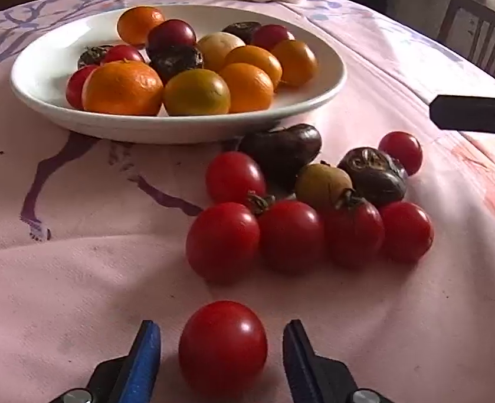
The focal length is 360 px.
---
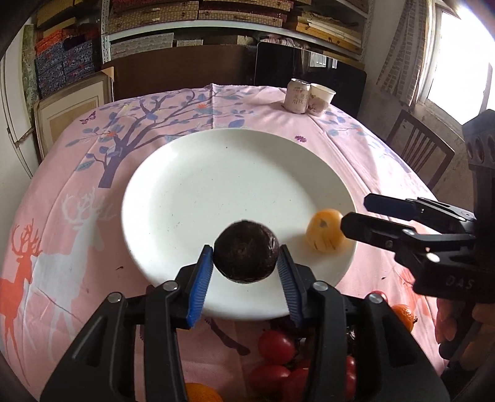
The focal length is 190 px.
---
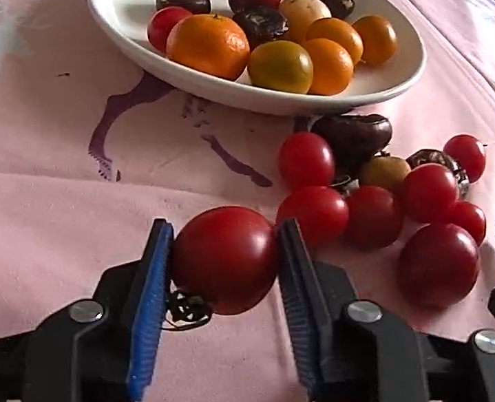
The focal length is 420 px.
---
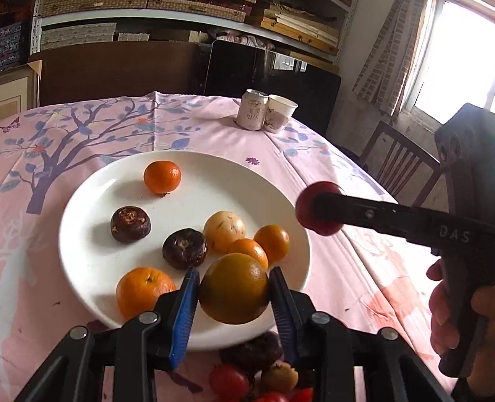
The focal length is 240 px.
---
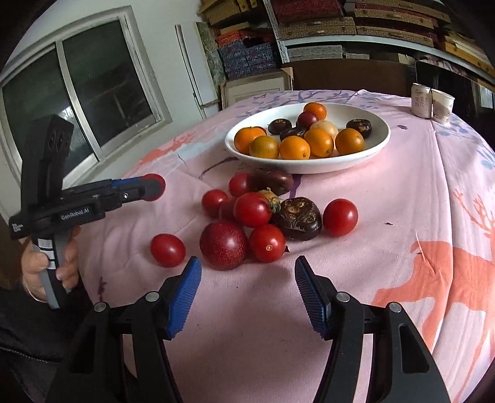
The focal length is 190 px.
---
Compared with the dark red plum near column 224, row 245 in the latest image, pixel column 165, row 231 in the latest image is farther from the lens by 7.3 cm.
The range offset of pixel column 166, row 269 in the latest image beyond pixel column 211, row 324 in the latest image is 4.8 cm.
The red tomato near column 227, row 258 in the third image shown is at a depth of 11.0 cm.
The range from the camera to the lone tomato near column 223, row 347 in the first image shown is 9.9 cm.
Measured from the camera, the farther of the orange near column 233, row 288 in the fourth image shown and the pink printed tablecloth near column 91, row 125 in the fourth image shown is the pink printed tablecloth.
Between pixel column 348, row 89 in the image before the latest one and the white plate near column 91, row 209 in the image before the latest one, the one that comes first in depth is the white plate near column 91, row 209 in the image before the latest one.
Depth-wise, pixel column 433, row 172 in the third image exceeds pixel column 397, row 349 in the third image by 10.3 cm.
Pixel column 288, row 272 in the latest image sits 13.3 cm from the camera.
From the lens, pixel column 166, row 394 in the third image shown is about 13.9 cm away.
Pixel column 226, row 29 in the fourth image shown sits 109.4 cm from the camera.
